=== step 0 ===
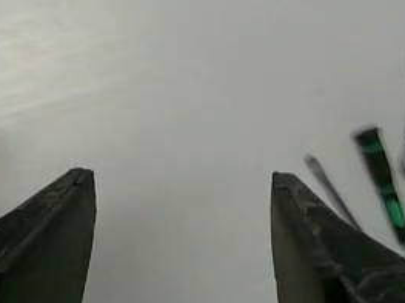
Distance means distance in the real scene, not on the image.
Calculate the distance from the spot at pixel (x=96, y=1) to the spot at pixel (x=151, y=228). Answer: 15.8 cm
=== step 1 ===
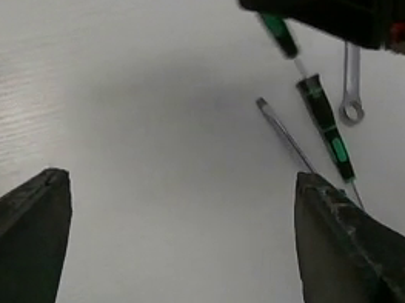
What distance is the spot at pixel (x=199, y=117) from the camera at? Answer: 48.8 cm
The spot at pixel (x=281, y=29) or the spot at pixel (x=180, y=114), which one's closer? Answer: the spot at pixel (x=281, y=29)
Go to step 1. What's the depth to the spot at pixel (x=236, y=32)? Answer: 51.4 cm
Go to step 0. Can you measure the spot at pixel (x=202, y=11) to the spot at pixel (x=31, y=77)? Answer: 12.7 cm
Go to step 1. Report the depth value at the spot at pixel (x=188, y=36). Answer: 49.6 cm
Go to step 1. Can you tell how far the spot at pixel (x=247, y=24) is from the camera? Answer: 51.9 cm
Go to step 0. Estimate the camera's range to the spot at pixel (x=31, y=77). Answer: 38.7 cm
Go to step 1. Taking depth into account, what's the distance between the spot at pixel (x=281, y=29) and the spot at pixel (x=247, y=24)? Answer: 18.2 cm
